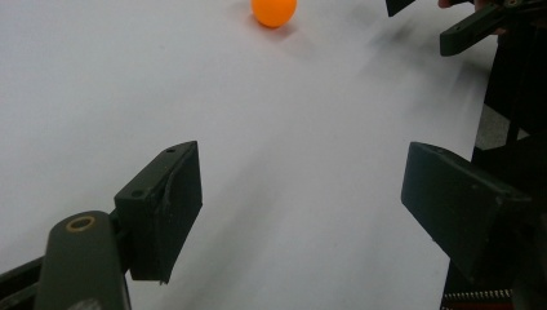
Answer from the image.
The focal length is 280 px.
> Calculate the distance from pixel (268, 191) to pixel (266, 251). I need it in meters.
0.035
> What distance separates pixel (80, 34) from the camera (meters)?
0.195
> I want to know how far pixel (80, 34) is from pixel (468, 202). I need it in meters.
0.244
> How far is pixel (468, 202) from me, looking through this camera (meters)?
0.075
